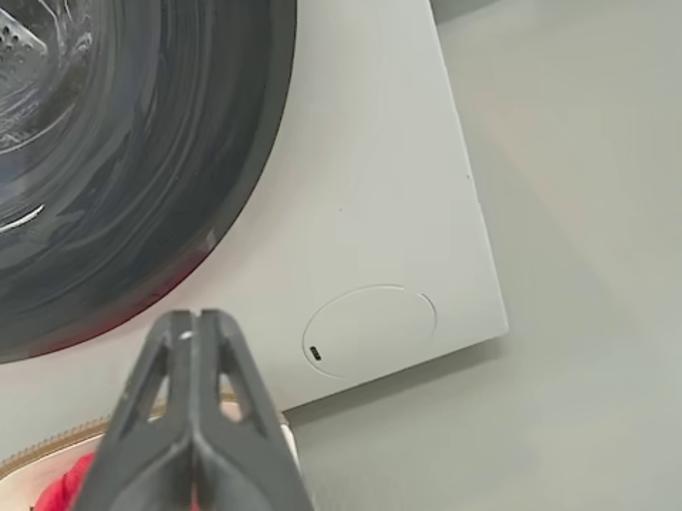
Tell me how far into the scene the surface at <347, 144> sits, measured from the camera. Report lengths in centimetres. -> 48.0cm, roughly.
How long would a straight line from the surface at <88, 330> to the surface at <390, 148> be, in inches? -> They're about 9.6in apart.
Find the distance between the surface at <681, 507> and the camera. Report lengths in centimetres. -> About 49.9cm.
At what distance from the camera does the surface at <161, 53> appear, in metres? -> Somewhere near 0.412m.
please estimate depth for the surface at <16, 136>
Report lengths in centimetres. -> Looks like 45.4cm.
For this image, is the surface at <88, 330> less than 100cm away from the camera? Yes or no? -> yes
